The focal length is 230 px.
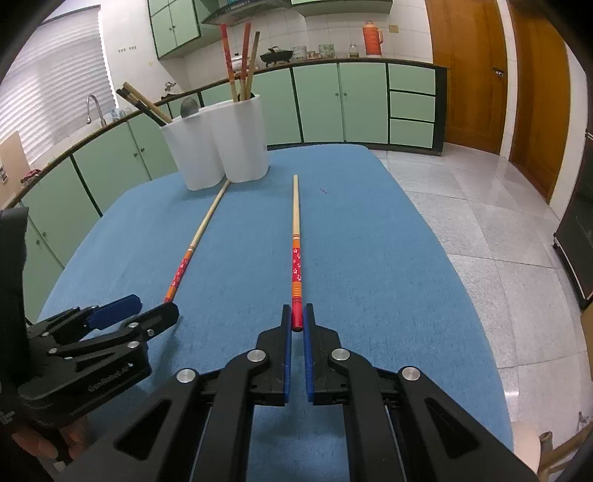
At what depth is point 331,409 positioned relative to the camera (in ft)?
0.344

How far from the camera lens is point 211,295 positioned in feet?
0.581

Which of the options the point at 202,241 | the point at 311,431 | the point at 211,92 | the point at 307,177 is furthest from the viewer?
the point at 211,92

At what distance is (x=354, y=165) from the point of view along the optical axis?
318mm

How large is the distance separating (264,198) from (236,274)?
12.2cm

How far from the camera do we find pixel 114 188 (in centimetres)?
110.6

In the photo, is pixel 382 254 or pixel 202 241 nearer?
pixel 382 254

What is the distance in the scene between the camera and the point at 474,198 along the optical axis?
41.17 inches

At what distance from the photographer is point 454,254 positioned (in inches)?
30.99

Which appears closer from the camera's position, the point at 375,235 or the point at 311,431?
the point at 311,431

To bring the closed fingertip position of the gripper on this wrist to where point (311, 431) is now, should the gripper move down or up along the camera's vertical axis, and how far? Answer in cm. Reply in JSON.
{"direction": "down", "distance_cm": 6.2}

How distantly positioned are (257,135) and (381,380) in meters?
0.308

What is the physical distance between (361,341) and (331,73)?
72.49 inches

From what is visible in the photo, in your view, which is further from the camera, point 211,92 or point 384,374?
point 211,92

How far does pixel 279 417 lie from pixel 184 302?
122 millimetres

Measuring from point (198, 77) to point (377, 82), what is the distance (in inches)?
82.88

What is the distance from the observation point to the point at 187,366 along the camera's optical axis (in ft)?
0.433

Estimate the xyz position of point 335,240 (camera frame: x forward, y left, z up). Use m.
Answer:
(0.203, -0.035, 0.011)

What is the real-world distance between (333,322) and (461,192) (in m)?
1.439

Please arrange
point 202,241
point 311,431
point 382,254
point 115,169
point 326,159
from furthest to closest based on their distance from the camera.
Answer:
point 115,169 > point 326,159 > point 202,241 > point 382,254 > point 311,431

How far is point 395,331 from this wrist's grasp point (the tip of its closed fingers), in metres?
0.065

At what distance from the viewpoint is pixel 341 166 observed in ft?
1.041

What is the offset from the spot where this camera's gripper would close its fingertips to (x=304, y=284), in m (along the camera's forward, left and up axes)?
(0.044, -0.005, 0.012)

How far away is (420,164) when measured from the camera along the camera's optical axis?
4.623 feet

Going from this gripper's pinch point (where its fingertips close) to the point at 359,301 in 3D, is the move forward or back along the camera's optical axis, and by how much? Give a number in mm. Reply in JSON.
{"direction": "forward", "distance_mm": 24}

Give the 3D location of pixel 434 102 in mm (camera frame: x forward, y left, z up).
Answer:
(1194, -1033, 1130)

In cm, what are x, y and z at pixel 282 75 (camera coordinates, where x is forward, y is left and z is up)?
(140.5, 11.5, 140.9)
